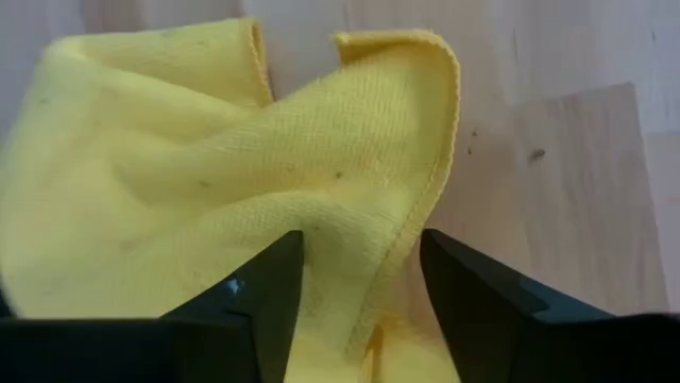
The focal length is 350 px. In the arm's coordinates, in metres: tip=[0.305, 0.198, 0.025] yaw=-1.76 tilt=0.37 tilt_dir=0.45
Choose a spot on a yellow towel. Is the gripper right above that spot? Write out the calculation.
Yellow towel: pixel (166, 169)
Spot straight below the gripper: (371, 247)
Offset right in the image ≈ -0.071 m
Offset up in the image ≈ 0.024 m
Image right, in the arm's axes = (cos(yaw), sin(yaw)) = (cos(-1.76), sin(-1.76)) = (-0.188, -0.982)
Image up, in the arm's axes = (-sin(yaw), cos(yaw)) = (0.982, -0.188)
Move = offset right · image right + offset up · image up = -0.071 · (-0.188, -0.982) + 0.024 · (0.982, -0.188) = (0.037, 0.065) m
Target = tip + move = (0.305, 0.198) + (0.037, 0.065) = (0.342, 0.263) m
Length of the move = √(0.037² + 0.065²) = 0.075 m
Lined up (within 0.02 m)? 0.075 ≥ 0.02, so no
